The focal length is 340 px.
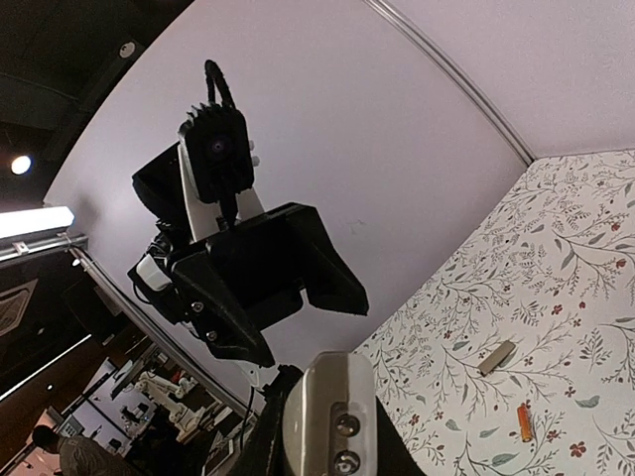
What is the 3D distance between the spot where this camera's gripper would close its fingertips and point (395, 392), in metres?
0.49

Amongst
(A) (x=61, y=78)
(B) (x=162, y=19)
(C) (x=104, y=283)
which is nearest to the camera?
(C) (x=104, y=283)

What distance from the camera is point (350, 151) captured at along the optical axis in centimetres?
76.9

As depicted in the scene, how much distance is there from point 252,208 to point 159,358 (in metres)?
1.04

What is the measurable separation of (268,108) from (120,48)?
2.48 metres

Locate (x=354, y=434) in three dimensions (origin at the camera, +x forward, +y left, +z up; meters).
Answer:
(0.061, -0.007, -0.041)

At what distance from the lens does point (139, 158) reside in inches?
30.10

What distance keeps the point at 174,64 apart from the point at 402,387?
88.4 cm

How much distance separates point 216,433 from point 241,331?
47.14 inches

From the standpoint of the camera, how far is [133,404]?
3.38 m

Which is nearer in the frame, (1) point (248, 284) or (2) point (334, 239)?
(1) point (248, 284)

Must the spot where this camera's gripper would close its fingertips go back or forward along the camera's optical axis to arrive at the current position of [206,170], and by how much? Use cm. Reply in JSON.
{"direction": "forward", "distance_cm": 8.1}

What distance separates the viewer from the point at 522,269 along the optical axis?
48.2 centimetres

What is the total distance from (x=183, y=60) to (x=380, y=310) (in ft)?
2.65

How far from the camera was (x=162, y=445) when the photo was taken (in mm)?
3063

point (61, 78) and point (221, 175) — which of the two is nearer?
point (221, 175)

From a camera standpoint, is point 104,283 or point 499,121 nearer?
point 499,121

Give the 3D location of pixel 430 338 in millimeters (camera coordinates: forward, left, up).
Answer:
(565, -198, -181)

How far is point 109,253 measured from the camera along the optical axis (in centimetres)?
79.7

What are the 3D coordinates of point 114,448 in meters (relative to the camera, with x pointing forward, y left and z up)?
(2.660, 2.174, -2.253)

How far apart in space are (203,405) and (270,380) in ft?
3.11

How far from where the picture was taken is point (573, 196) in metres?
0.47

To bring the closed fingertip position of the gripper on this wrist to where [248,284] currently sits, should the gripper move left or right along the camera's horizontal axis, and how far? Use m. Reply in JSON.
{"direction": "left", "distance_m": 0.046}

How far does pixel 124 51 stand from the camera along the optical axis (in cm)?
219.5

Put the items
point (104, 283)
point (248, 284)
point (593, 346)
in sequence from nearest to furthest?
point (248, 284), point (593, 346), point (104, 283)

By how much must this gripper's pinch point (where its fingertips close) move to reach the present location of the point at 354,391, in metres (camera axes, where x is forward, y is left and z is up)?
(-0.025, -0.007, 0.019)

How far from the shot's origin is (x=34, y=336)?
3.48 m
